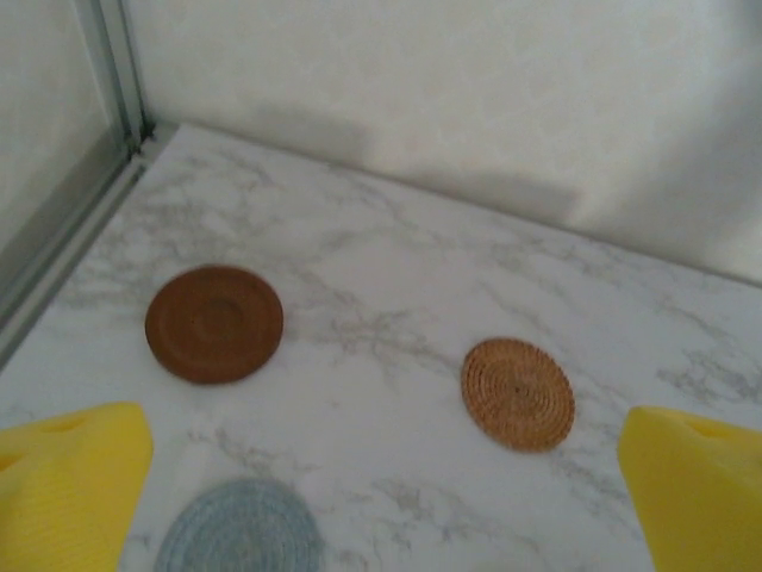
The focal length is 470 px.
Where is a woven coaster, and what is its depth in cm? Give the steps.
Location: (517, 393)
Edge pixels: (472, 349), (562, 439)
Size in the image = √((562 − 472)² + (439 − 349)²) = 127 px
Real size ≈ 10.7 cm
Distance from the camera = focal length × real size / size in the image = 470 × 10.7 / 127 = 39.6 cm
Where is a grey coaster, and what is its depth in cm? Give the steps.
Location: (239, 524)
Edge pixels: (172, 524), (316, 524)
Size in the image = 316 − 172 = 144 px
Real size ≈ 9.4 cm
Distance from the camera = focal length × real size / size in the image = 470 × 9.4 / 144 = 30.7 cm
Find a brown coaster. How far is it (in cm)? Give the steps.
Location: (214, 323)
Edge pixels: (144, 324), (282, 324)
Size in the image = 282 − 144 = 138 px
Real size ≈ 10.8 cm
Distance from the camera = focal length × real size / size in the image = 470 × 10.8 / 138 = 36.8 cm
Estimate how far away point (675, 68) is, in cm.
40.2
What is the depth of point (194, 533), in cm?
30.1
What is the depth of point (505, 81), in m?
0.436
